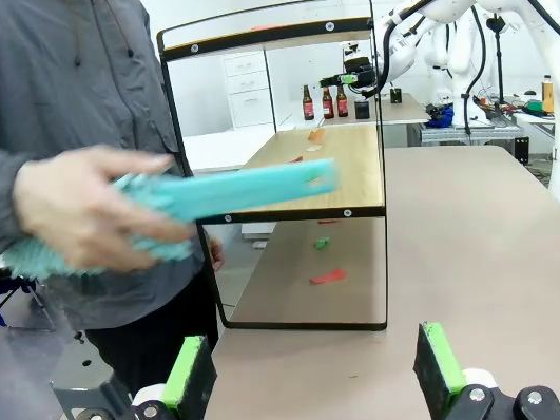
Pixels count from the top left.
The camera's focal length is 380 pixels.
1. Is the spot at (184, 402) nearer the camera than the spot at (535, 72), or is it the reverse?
spot at (184, 402)
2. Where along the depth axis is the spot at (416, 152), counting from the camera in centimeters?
105.3
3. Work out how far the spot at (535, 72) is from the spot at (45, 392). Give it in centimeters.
503.6
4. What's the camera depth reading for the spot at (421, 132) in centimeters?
203.1
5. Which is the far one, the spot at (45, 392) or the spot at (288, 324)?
spot at (45, 392)
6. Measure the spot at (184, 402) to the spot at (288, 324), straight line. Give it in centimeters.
36.9
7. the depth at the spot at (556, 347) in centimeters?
33.6
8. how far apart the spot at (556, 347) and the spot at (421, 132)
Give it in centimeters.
185.9
